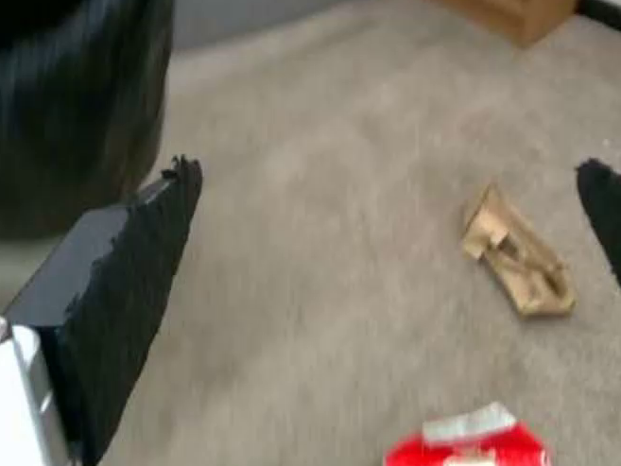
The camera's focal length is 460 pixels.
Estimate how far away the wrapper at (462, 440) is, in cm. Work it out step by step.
Physical size ≈ 12.3 cm
Edges: (403, 440), (539, 440)
Size in pixels = 539 - 403 = 136 px
Distance from the camera = focal length * physical size / size in pixels = 460 * 12.3 / 136 = 41.6 cm
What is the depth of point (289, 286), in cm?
54.1
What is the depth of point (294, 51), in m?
0.89
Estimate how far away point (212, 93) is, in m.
0.76
